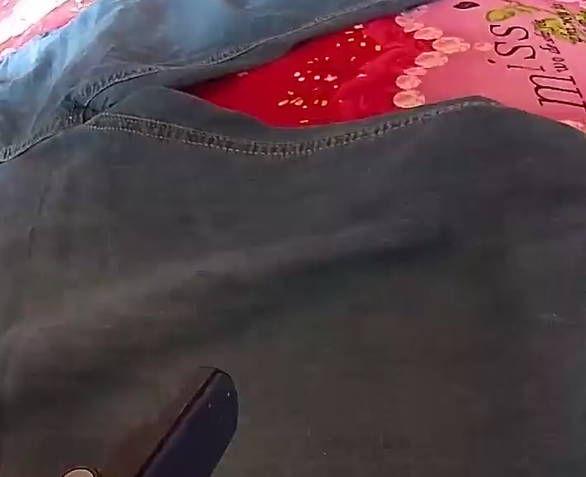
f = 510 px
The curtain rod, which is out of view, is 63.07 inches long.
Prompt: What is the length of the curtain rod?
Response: The curtain rod is 63.07 inches long.

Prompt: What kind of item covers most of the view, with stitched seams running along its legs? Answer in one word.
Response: Jeans

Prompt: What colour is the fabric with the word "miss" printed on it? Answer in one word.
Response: Pink

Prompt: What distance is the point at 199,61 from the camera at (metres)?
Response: ~0.344 meters

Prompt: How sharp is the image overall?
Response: Slightly soft and grainy

